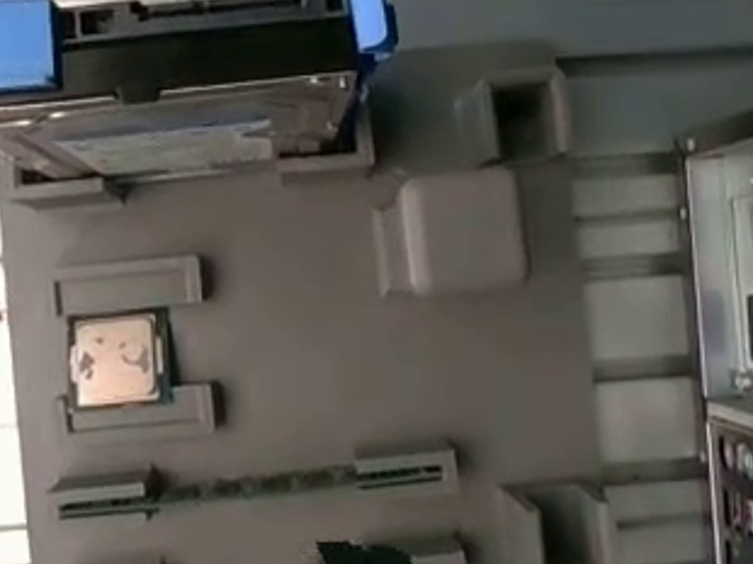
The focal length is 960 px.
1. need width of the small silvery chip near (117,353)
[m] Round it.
About 0.03 metres.
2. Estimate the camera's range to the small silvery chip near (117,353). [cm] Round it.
35 centimetres or so.
